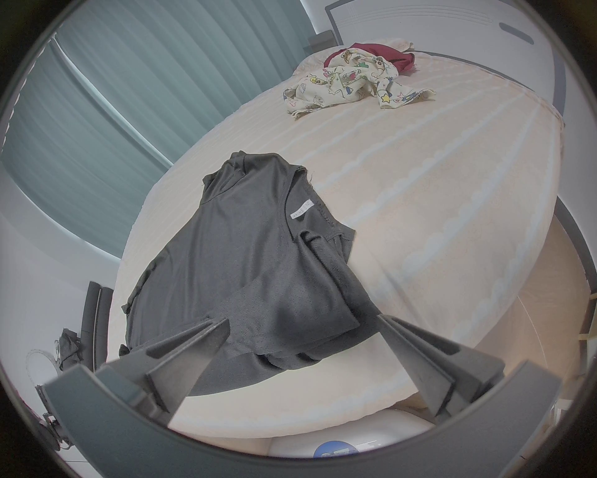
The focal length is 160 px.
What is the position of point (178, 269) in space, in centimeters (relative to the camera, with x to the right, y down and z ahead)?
(-23.3, 6.0, 26.9)

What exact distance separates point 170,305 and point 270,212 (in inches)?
9.95

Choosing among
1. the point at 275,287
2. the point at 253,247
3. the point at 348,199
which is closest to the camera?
the point at 275,287

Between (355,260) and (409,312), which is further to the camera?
(355,260)

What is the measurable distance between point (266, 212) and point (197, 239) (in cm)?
16.1

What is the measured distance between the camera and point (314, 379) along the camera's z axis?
0.115 m

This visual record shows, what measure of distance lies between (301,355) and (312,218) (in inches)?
5.40

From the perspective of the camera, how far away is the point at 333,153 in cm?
24.0

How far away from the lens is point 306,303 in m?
0.125

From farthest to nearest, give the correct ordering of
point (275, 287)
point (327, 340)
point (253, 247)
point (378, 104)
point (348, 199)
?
point (378, 104), point (253, 247), point (348, 199), point (275, 287), point (327, 340)

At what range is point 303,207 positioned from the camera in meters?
0.197

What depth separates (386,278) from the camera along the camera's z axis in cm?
13.2

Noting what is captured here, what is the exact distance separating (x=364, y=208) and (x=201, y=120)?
5.249 ft

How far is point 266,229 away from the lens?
21.6 centimetres

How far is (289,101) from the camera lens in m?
0.363

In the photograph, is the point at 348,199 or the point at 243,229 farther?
the point at 243,229

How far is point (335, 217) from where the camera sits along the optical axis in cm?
18.5

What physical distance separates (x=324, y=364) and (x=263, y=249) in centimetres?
14.4

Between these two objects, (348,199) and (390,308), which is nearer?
(390,308)

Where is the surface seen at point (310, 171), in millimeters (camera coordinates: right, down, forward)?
(20, -106, 240)

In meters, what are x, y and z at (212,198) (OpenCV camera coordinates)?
(-0.189, -0.090, 0.323)

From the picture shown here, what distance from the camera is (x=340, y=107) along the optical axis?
0.310m

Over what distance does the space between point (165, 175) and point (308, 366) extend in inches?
55.41
